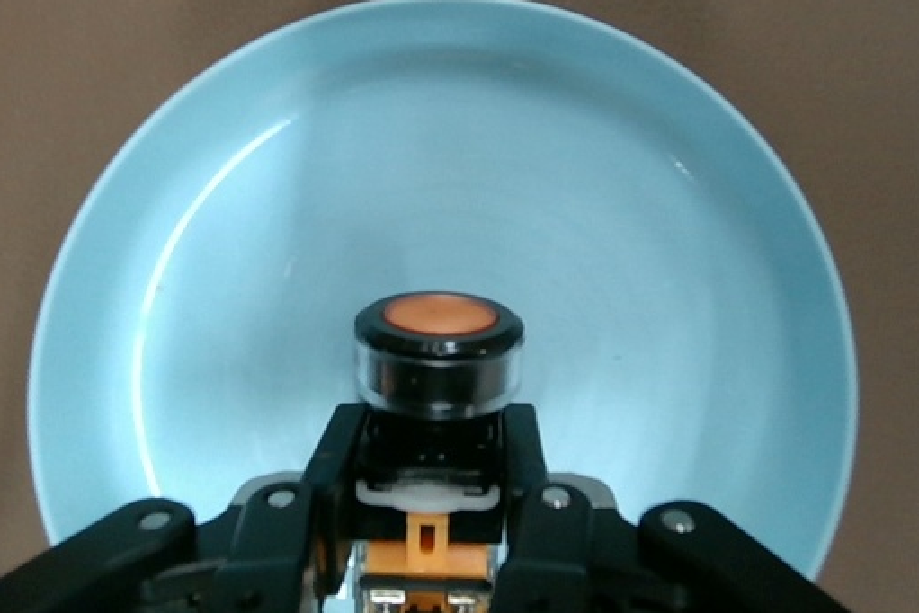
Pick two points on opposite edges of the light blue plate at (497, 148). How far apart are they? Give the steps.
Actual size ≈ 17.7 cm
Edge pixels: (59, 258), (840, 293)
Apparent size = √((840 − 59)² + (293 − 258)²) = 782 px
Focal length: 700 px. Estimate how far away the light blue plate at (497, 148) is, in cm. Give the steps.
Depth = focal length × actual size ÷ apparent size = 700 × 17.7 ÷ 782 = 15.8 cm
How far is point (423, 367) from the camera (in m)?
0.126
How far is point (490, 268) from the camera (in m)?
0.171
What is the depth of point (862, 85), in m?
0.179
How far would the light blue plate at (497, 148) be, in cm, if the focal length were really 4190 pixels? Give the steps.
Depth = focal length × actual size ÷ apparent size = 4190 × 17.7 ÷ 782 = 94.8 cm
